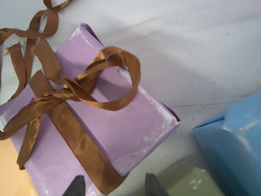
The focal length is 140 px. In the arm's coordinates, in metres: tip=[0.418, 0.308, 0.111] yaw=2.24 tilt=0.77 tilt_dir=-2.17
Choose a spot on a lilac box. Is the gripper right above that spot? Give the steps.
Lilac box: pixel (121, 127)
Going straight down, the gripper lands at: (118, 178)
Offset right in the picture ~ 0.003 m
Offset up in the picture ~ 0.036 m
Picture right, in the arm's axes = (cos(yaw), sin(yaw)) = (cos(2.24), sin(2.24)) = (-0.620, 0.784)
Picture up, in the arm's axes = (-sin(yaw), cos(yaw)) = (-0.784, -0.620)
Move = offset right * picture right + offset up * picture up = 0.003 * (-0.620, 0.784) + 0.036 * (-0.784, -0.620) = (-0.030, -0.020) m
Goal = tip + move = (0.418, 0.308) + (-0.030, -0.020) = (0.388, 0.288) m
Length of the move = sqrt((-0.030)**2 + (-0.020)**2) = 0.036 m
Lined up (within 0.02 m)? 0.036 >= 0.02, so no
